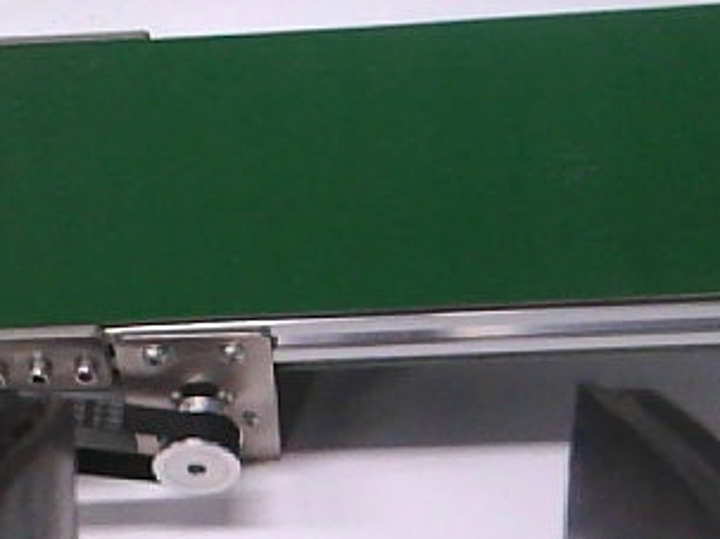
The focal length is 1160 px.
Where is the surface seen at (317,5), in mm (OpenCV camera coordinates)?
(-22, -135, 589)

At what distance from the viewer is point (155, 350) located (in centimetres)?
36.4

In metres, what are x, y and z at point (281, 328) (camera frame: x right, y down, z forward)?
(-0.025, 0.018, 0.365)

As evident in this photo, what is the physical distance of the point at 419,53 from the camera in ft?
1.472

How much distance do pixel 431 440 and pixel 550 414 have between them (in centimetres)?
4.4

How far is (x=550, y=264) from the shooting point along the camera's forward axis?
1.223 feet

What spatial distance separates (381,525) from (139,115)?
17.3cm

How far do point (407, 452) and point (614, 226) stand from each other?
4.15 inches

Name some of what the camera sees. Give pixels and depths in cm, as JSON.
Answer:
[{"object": "roller bracket", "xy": [124, 416], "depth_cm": 36.2}]

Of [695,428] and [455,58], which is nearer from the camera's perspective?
[695,428]

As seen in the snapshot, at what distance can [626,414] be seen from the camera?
4.40 inches

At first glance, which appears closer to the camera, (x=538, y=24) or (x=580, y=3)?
(x=538, y=24)

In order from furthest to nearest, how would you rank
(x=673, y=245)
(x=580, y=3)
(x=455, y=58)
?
1. (x=580, y=3)
2. (x=455, y=58)
3. (x=673, y=245)

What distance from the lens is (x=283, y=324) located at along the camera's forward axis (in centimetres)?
36.4

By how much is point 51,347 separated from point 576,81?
0.695 ft

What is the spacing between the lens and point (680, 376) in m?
0.426

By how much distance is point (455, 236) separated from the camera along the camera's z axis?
1.258ft

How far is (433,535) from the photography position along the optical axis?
0.388 meters
